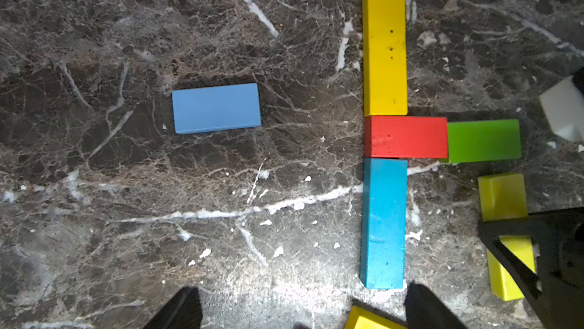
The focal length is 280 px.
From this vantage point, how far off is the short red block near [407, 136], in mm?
~209 millimetres.
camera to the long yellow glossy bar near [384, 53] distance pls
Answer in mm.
~210 millimetres.
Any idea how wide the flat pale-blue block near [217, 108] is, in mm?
~29 millimetres.
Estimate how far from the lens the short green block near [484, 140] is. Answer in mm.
~214 millimetres.
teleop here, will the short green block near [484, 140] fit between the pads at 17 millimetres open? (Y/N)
N.
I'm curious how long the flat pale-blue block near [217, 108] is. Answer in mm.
~60 millimetres.
